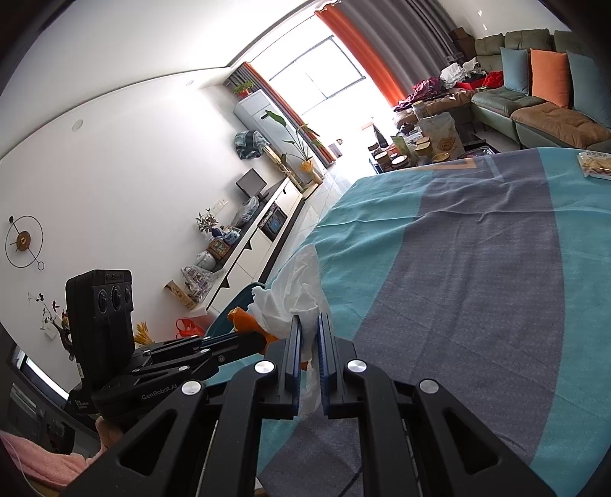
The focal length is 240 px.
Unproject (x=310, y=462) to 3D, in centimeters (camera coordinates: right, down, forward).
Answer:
(0.3, 14.7, 13.0)

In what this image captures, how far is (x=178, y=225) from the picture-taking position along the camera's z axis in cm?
198.3

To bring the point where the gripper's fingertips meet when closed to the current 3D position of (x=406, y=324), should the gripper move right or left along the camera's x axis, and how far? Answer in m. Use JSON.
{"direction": "right", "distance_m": 0.078}

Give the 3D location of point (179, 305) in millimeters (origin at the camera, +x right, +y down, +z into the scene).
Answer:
(-1092, 344, 1784)

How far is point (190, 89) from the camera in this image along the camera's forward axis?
2387mm

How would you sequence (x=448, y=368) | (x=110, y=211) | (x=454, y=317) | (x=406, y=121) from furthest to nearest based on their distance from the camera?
(x=406, y=121), (x=110, y=211), (x=454, y=317), (x=448, y=368)

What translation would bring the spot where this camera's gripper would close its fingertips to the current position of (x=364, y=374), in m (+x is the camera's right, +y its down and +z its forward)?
(0.018, 0.000, -0.058)

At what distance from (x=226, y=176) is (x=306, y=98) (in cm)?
212.6

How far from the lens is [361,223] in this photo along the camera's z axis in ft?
1.037

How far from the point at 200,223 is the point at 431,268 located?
2.306m

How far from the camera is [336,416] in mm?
65

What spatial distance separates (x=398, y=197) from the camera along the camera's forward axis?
0.301m

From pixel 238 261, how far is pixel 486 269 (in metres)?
1.985

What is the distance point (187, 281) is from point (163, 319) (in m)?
0.390

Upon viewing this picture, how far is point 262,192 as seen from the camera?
9.906ft

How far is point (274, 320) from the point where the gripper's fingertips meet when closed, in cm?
2.2

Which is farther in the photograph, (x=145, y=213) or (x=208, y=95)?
(x=208, y=95)

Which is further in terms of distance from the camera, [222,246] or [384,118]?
[384,118]

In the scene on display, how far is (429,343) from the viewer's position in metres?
0.147

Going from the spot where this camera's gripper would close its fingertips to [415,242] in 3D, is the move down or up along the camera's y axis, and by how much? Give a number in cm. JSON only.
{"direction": "up", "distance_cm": 6.0}

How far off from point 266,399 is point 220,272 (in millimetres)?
1943

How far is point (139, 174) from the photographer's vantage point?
1.717 meters

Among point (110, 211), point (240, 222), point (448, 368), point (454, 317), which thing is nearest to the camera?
point (448, 368)

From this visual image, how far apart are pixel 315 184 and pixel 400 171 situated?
3.134 metres

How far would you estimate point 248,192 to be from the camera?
2728 mm

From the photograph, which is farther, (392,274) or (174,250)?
(174,250)

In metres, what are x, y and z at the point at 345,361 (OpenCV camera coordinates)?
(0.015, 0.037, 0.084)
